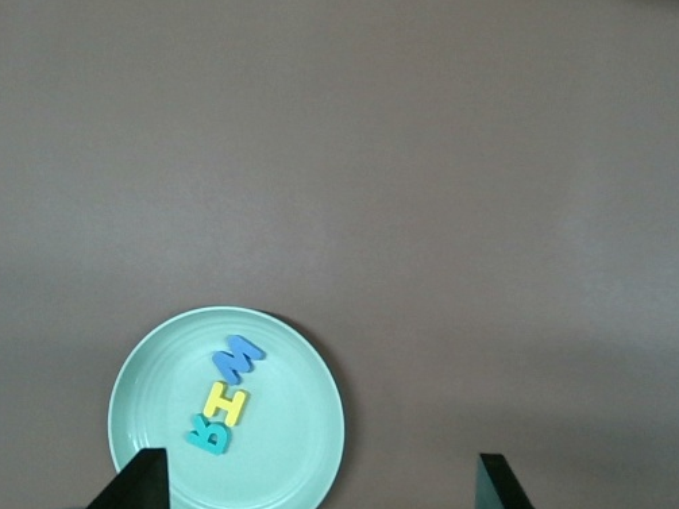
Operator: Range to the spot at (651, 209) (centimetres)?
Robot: 42.8 cm.
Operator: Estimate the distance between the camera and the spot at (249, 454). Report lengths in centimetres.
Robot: 44.1 cm.
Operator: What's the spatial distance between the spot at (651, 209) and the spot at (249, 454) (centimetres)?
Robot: 39.7 cm.
